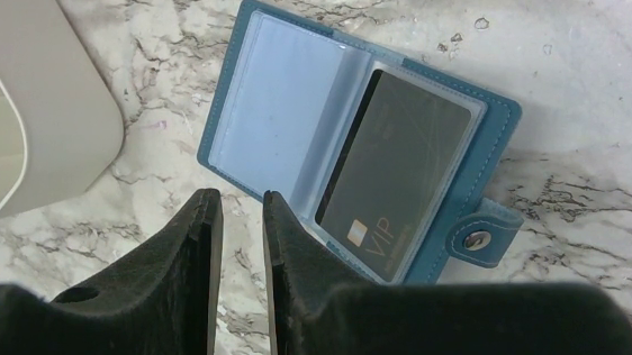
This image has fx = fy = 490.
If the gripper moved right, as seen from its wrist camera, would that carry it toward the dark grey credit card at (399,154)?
yes
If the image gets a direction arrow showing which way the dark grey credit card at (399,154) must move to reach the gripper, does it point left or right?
left
